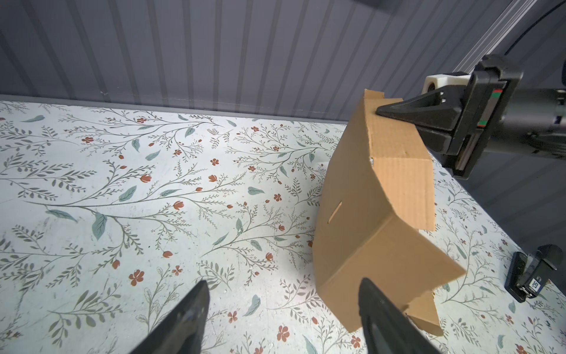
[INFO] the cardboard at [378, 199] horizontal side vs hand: right
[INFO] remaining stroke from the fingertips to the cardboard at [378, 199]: 0.067 meters
